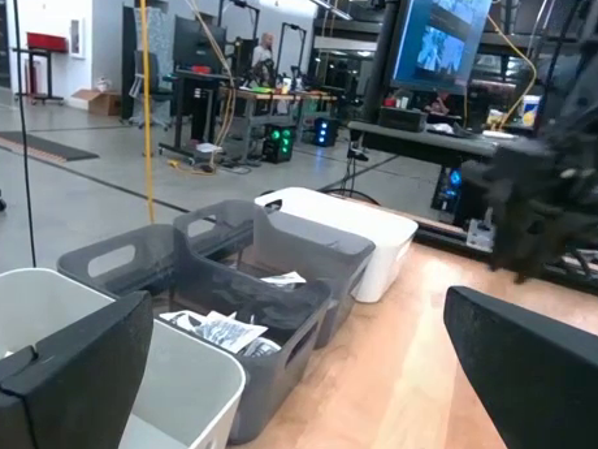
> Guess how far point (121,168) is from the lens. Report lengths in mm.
3068
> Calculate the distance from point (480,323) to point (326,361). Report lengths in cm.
30.3
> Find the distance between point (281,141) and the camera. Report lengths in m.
3.842
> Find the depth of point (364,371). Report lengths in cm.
37.7
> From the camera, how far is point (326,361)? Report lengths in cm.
38.1
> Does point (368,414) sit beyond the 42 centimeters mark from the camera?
Nope.
